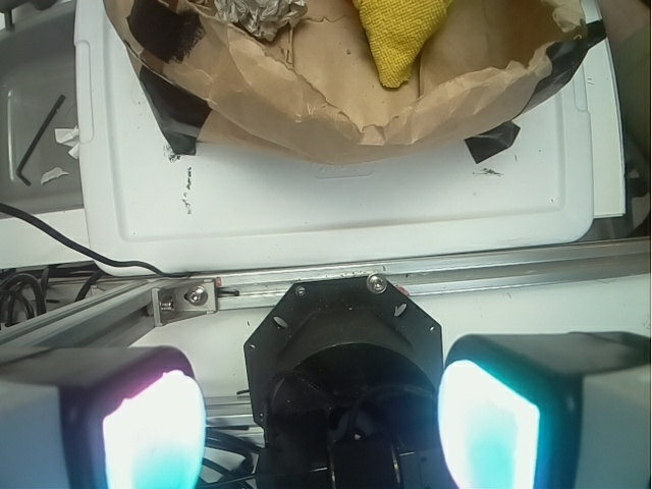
- In three-dimensional space, how far apart are the surface at (240,174) and the surface at (557,159)? Use m. A rough figure will do.
= 0.27
- Do you have the white paper in sight? (Y/N)
= Y
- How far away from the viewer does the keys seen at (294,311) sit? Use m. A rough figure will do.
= not visible
- I'd like to know the distance between the surface at (314,146) and the surface at (355,211). Use m. A rough figure will do.
= 0.12
